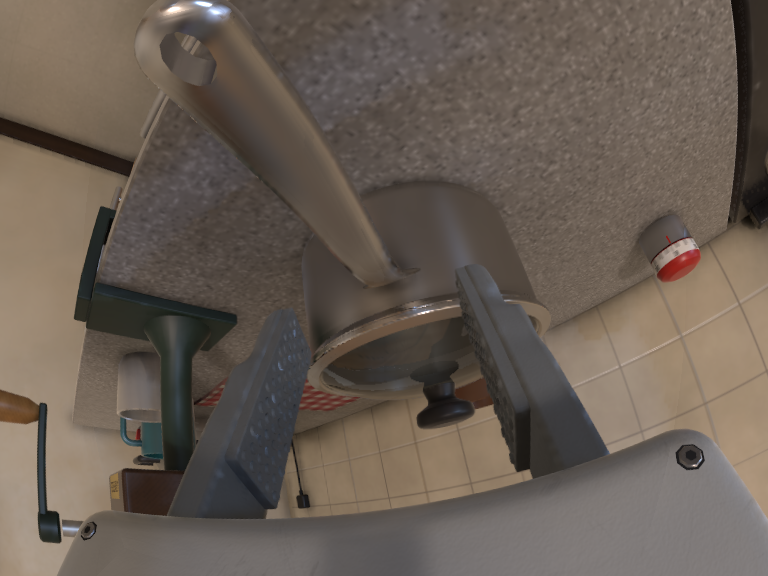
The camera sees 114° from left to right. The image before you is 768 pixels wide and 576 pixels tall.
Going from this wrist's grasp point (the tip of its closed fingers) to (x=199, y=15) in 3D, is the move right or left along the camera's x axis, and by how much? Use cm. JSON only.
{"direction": "left", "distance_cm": 3.2}

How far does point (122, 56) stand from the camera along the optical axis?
0.782 meters

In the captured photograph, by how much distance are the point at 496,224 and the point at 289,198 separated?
172 mm

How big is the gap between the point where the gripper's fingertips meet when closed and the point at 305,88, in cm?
11.4

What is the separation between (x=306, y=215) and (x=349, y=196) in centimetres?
1.6

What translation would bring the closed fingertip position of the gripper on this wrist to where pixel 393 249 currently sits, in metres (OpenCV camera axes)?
(0.007, -0.028, 0.073)

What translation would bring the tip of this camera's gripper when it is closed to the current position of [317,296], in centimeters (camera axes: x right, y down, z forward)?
(-4.1, 0.0, 9.9)

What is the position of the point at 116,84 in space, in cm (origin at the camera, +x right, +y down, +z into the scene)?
(-80.8, -61.5, 85.0)

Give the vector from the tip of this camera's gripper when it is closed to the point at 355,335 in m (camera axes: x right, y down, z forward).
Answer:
(-0.013, 0.019, 0.057)

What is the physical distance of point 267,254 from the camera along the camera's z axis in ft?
0.935

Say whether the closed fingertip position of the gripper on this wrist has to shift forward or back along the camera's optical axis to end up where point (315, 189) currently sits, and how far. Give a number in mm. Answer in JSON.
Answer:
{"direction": "back", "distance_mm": 32}

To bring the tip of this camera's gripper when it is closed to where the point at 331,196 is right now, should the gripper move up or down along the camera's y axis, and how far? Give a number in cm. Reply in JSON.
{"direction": "up", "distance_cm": 3.5}

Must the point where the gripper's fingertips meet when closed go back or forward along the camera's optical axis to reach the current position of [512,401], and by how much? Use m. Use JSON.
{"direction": "back", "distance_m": 0.075}

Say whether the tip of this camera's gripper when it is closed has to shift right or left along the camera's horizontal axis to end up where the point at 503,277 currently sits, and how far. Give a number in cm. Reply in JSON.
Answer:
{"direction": "right", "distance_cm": 7.2}

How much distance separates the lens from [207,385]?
1.746 feet

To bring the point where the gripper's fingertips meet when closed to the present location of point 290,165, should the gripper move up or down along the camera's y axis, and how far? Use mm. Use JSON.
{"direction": "up", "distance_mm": 40}

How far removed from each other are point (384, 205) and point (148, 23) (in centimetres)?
19.0

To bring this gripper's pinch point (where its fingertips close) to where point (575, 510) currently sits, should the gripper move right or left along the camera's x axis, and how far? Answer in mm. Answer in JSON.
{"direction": "right", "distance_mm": 24}

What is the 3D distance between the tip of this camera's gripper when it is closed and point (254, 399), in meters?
0.066

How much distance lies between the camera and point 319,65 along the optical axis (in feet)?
0.528
